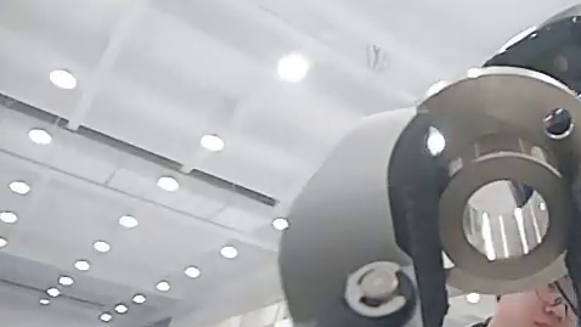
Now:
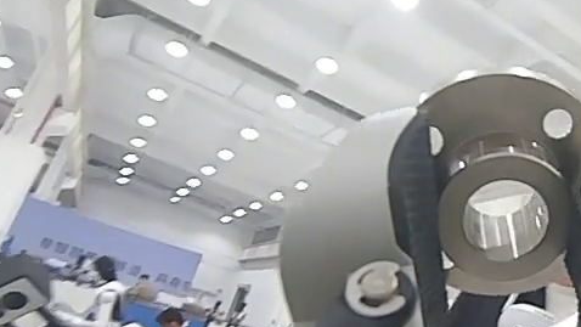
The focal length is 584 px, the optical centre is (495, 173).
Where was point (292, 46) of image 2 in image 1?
[172, 125]
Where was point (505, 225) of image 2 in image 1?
moved
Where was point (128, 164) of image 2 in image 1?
out of view
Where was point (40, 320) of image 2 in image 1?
out of view
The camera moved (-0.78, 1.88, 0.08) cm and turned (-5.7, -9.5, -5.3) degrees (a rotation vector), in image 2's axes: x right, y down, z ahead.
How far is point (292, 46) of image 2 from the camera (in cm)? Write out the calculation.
In image 1: (172, 125)
Lens distortion: too large to triangulate
Depth ≈ 713.8 cm
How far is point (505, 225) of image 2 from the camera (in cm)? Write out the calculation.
In image 1: it moved, so can't triangulate
Depth ≈ 14.2 cm
